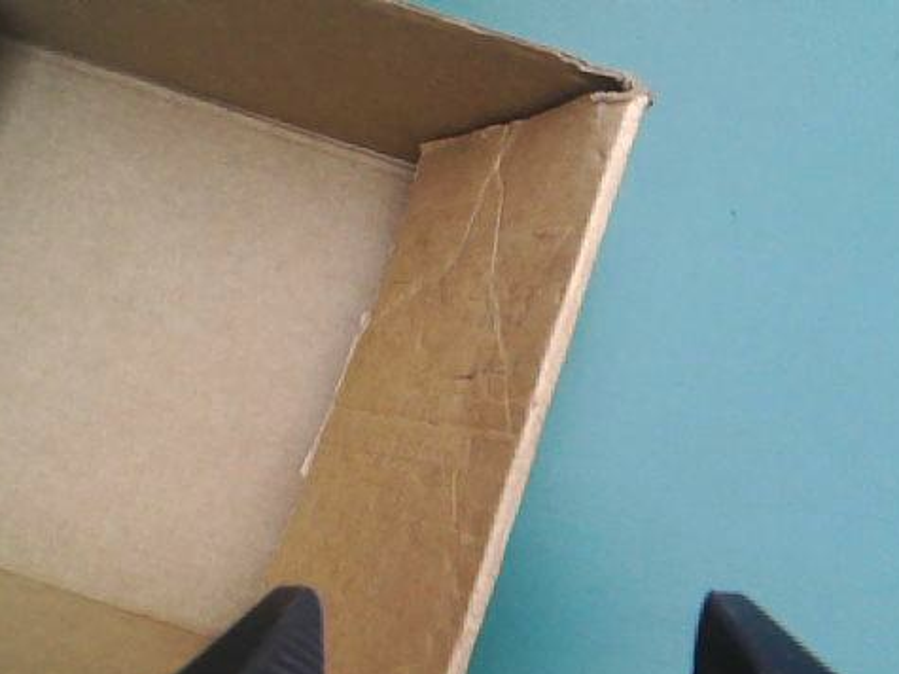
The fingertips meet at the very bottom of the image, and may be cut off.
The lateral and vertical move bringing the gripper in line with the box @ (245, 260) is 8.5 cm to the left and 1.0 cm up.
